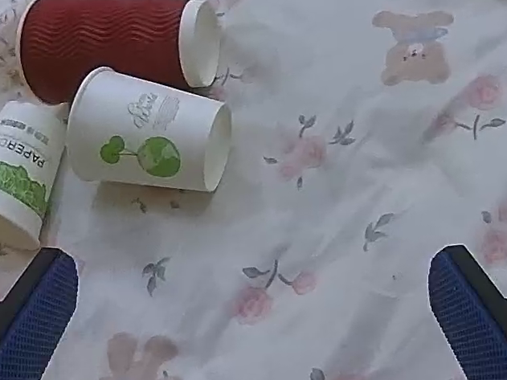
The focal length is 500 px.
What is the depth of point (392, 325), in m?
0.21
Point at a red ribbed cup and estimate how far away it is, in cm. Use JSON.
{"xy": [69, 35], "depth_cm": 31.6}
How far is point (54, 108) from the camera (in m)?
0.33
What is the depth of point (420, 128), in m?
0.27
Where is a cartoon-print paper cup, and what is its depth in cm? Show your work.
Pixel: (132, 130)
Opposite edges: (145, 184), (154, 83)
Apparent size = sqrt((154 - 145)**2 + (184 - 83)**2) = 101 px
Physical size ~ 5.7 cm
Distance = focal length * physical size / apparent size = 500 * 5.7 / 101 = 28.2 cm
